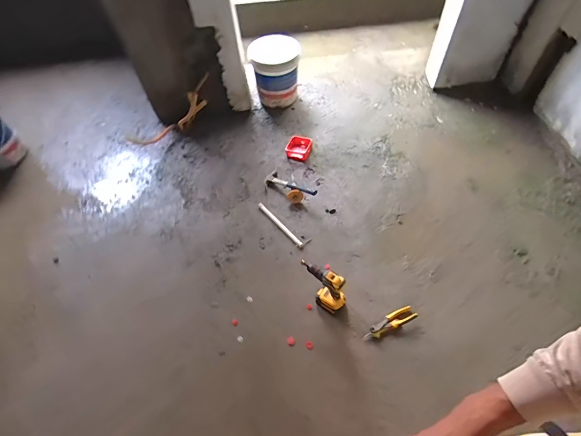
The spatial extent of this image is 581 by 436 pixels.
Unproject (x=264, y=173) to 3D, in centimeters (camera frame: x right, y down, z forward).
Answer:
(-14.1, -24.4, 179.9)

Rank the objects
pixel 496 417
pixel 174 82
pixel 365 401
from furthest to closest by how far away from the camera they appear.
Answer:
1. pixel 174 82
2. pixel 365 401
3. pixel 496 417

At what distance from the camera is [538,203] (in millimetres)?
1521

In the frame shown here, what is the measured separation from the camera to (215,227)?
5.346 feet

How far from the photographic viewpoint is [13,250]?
1.644m

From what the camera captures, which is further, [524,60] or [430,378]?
[524,60]

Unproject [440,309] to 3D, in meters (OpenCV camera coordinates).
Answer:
(0.616, 0.374, 1.340)

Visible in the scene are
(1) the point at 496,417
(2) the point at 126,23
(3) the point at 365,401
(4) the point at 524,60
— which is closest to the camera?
(1) the point at 496,417

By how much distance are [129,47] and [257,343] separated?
1.575 m

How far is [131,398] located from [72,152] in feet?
4.517

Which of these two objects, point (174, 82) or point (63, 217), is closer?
point (63, 217)

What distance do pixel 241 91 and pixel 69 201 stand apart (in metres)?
1.111

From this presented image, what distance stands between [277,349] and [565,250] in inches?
52.45

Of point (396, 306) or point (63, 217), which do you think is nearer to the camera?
point (396, 306)

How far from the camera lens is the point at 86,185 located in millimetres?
1760

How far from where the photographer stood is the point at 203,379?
1251 millimetres

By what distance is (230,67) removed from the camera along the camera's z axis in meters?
1.843

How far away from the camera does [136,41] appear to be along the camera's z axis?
1656 mm

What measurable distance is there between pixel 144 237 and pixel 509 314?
1592mm

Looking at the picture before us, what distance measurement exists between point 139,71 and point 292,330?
155.9 cm

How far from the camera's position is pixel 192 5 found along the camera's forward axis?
159.2cm

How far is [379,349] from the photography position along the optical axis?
4.134 ft

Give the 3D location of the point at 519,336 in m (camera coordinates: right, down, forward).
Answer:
(0.825, 0.427, 1.176)
